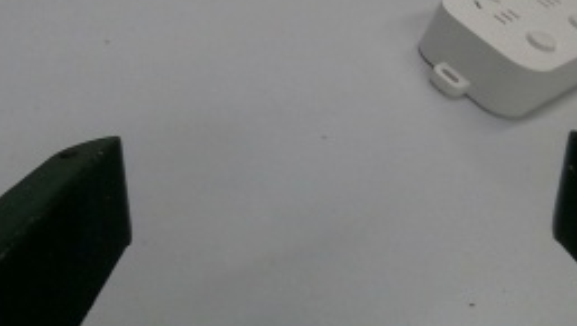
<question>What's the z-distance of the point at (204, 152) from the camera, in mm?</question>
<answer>Depth: 199 millimetres.</answer>
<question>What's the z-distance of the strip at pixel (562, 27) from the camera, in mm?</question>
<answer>Depth: 253 millimetres.</answer>
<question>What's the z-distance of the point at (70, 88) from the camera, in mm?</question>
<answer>Depth: 209 millimetres.</answer>
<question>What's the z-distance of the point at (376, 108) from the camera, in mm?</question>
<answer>Depth: 234 millimetres.</answer>
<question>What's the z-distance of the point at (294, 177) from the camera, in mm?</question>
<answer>Depth: 199 millimetres.</answer>
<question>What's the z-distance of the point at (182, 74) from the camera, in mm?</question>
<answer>Depth: 226 millimetres.</answer>
